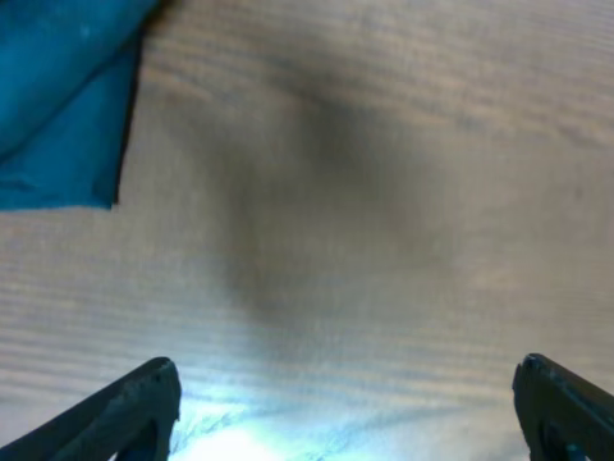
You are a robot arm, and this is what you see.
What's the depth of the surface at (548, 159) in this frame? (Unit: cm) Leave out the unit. 27.5
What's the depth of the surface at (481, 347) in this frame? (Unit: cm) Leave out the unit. 24.9
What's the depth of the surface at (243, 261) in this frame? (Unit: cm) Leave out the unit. 24.8
